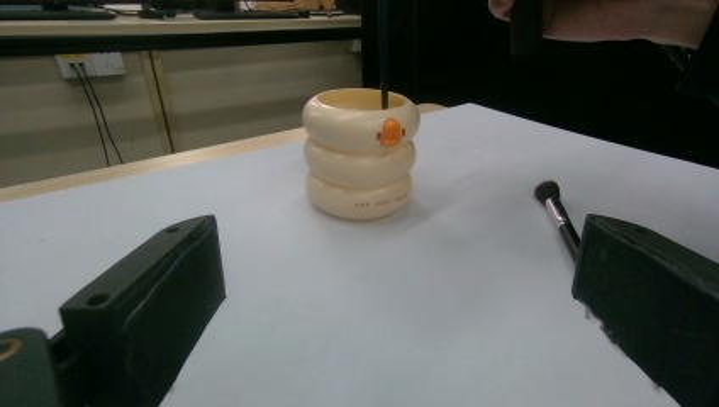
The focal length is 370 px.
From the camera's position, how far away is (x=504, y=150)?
0.50 m

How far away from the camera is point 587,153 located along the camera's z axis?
19.35 inches

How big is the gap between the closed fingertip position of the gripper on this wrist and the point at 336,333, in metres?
0.13

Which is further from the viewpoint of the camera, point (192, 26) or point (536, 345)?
point (192, 26)

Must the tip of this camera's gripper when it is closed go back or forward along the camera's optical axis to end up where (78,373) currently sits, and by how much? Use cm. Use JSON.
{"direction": "back", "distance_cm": 5.9}

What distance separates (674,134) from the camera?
32.70 inches

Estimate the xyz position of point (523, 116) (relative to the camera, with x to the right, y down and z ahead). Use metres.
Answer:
(0.513, -0.278, 1.156)

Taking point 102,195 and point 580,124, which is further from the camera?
point 580,124

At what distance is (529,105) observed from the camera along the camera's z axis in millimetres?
1123

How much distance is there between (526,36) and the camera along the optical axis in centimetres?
28.9

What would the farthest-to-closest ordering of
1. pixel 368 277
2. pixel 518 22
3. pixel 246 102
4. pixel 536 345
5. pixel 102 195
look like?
pixel 246 102 → pixel 102 195 → pixel 518 22 → pixel 368 277 → pixel 536 345

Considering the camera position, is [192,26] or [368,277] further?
[192,26]

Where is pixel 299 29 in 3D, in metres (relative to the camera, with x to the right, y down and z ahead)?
(-0.202, -0.579, 1.217)

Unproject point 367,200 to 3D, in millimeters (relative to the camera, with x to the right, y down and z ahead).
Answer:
(6, -3, 315)

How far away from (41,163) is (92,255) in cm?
125.4

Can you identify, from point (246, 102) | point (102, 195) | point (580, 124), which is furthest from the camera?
point (246, 102)

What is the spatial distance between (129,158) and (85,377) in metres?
1.56

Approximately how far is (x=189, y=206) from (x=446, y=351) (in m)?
0.26

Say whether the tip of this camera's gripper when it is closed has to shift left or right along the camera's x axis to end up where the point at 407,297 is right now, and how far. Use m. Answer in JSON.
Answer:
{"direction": "right", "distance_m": 0.023}

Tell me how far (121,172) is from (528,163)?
0.51 meters

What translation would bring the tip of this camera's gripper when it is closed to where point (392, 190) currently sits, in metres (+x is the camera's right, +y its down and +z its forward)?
(0.019, -0.019, 0.210)

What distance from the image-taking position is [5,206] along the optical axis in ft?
1.09

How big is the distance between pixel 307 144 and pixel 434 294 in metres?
0.17

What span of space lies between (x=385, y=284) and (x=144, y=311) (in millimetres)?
211

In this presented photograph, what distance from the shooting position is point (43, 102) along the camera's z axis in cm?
114.1

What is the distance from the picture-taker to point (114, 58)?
3.974ft

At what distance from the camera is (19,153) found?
115.0 cm
